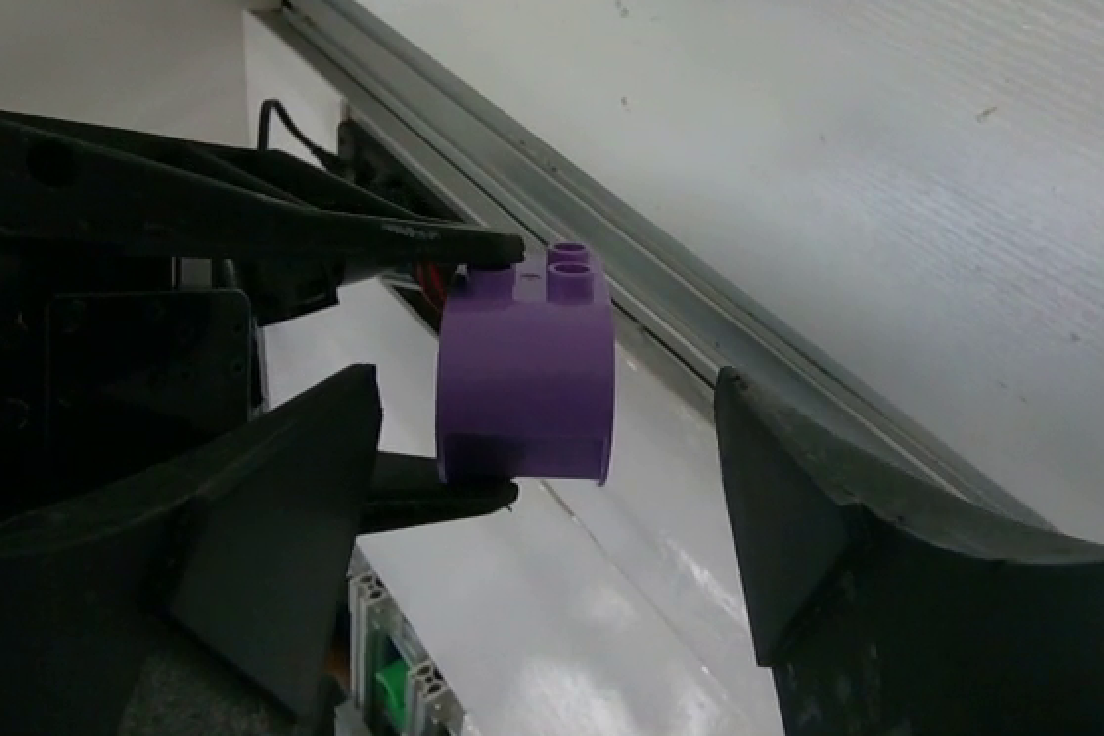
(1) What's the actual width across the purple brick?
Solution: 1.2in
